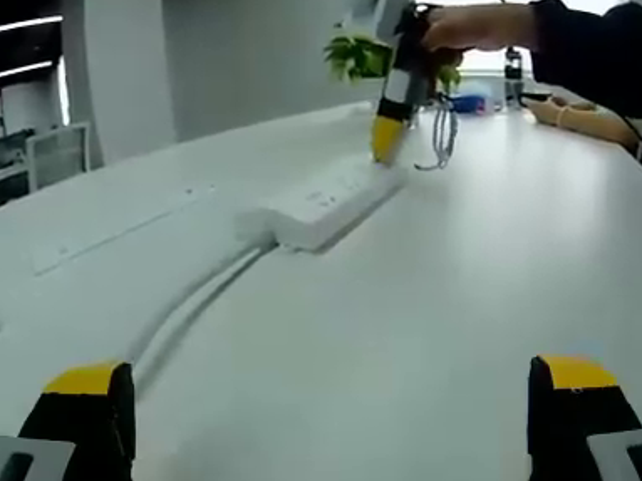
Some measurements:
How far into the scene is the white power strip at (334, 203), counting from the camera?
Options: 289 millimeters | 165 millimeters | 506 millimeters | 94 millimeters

289 millimeters

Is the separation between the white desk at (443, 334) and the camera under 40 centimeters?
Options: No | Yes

Yes

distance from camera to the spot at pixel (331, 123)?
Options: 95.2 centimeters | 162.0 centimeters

95.2 centimeters

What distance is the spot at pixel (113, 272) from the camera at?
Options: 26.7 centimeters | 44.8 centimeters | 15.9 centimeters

26.7 centimeters

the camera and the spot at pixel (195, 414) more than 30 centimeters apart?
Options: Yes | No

No

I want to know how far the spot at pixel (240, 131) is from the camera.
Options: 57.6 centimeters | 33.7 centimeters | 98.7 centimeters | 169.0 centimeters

98.7 centimeters

